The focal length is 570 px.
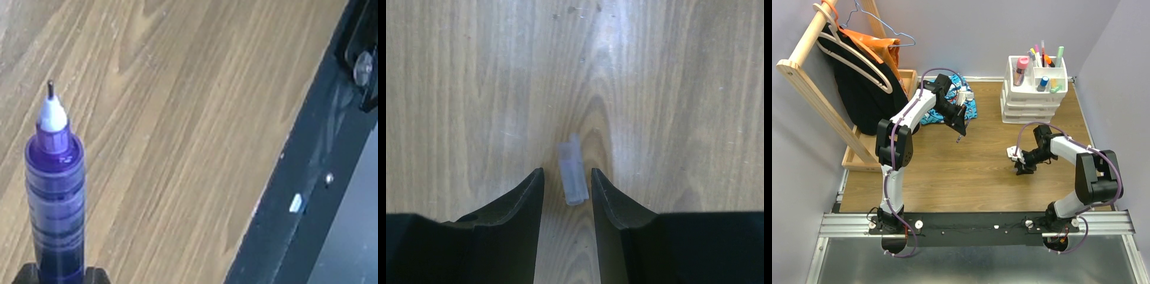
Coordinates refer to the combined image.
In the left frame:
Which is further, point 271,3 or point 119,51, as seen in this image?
point 271,3

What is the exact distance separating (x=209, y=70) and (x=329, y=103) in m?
0.168

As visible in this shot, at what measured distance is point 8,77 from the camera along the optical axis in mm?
264

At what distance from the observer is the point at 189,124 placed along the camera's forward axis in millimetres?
374

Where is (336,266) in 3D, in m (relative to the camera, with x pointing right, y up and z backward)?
(0.145, -0.124, -0.586)

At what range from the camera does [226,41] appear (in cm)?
38.8

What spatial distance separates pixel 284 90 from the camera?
0.454 m

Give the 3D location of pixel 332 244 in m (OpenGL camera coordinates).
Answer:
(0.136, -0.099, -0.567)

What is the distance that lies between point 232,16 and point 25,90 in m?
0.166

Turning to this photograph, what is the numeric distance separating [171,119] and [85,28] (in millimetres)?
88

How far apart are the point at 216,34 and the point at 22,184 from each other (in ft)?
0.547

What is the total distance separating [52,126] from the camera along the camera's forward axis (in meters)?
0.078

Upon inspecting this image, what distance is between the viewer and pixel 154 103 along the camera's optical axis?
0.345 m

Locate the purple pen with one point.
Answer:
[55, 199]

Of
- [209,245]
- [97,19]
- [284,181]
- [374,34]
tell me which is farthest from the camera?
[374,34]

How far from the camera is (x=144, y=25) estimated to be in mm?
328

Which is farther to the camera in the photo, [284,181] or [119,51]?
[284,181]

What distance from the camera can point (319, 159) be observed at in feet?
1.687
